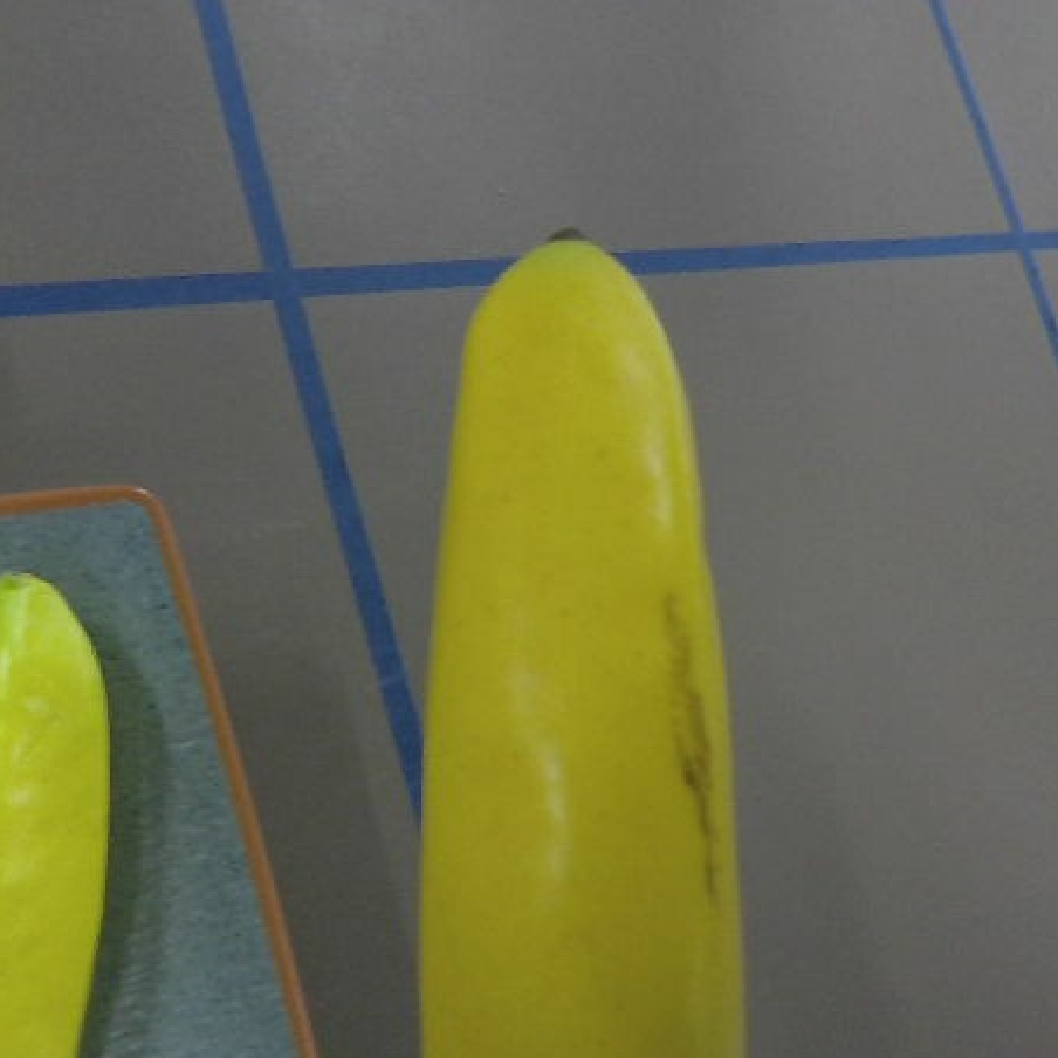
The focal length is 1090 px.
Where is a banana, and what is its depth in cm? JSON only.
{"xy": [579, 853], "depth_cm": 12.5}
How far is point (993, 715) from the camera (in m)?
0.462
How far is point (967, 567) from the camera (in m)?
0.472
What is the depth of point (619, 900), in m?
0.124
